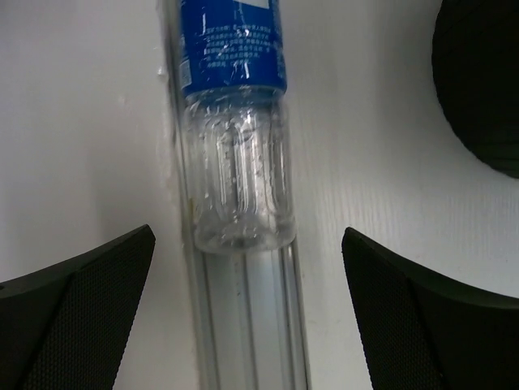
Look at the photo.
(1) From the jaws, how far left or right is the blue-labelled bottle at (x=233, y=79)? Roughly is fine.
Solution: Left: 9 mm
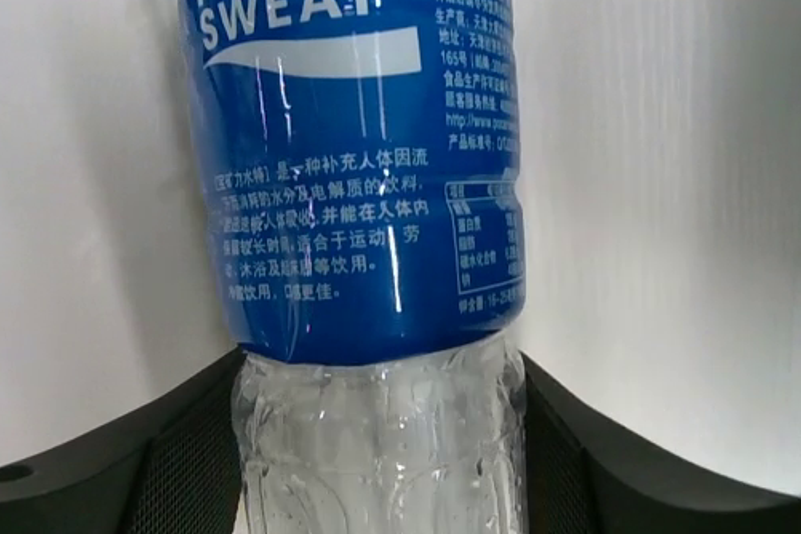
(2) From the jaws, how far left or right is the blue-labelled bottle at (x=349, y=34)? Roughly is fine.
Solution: Left: 2 mm
